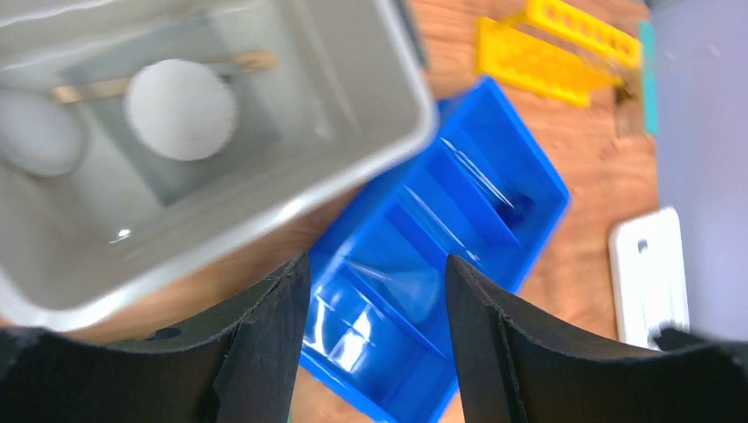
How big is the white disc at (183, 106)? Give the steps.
Real span: about 8.9 cm
Edge pixels: (145, 145), (216, 74)
Span in the image = sqrt((216 - 145)^2 + (145 - 74)^2) = 100 px
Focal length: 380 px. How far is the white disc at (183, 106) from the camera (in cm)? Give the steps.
Distance from the camera = focal length * real span / span in the image = 380 * 8.9 / 100 = 33.8 cm
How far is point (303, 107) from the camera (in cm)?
40.0
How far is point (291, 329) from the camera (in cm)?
11.3
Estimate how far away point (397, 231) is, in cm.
44.8
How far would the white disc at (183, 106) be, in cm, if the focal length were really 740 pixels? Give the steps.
Distance from the camera = focal length * real span / span in the image = 740 * 8.9 / 100 = 65.9 cm
